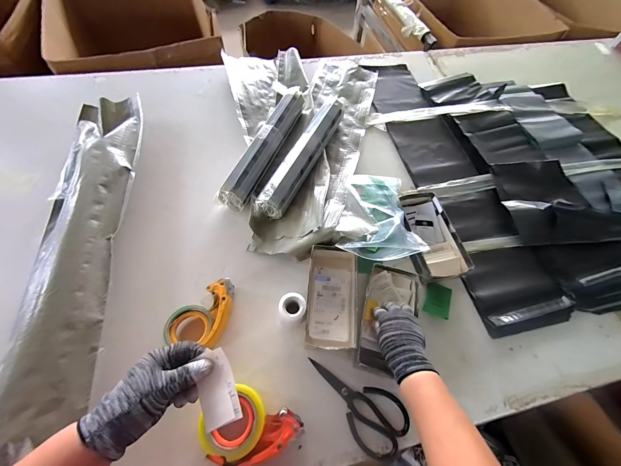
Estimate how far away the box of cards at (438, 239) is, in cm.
68.5
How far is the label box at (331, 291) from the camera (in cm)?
59.9
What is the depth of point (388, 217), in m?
0.639
